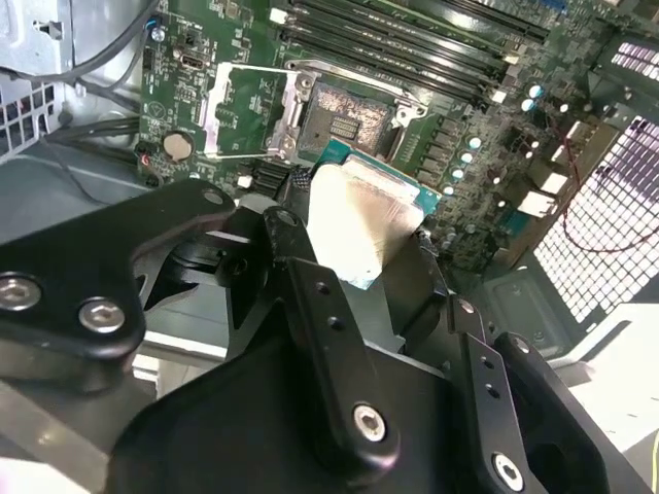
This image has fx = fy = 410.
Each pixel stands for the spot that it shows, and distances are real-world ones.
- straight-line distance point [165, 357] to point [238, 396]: 175 mm
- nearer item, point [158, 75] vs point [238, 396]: point [238, 396]
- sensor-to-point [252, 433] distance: 60 mm
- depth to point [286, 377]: 71 mm
